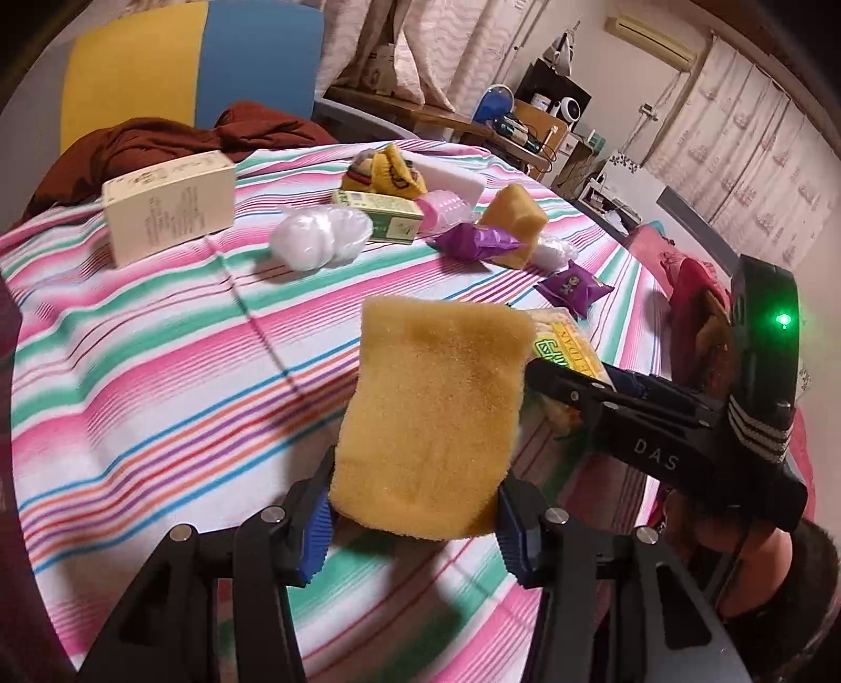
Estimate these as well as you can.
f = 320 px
The real-world width of the yellow sponge @ 427,435 is close to five centimetres.
The camera is separated from the yellow sponge @ 427,435 by nine centimetres.
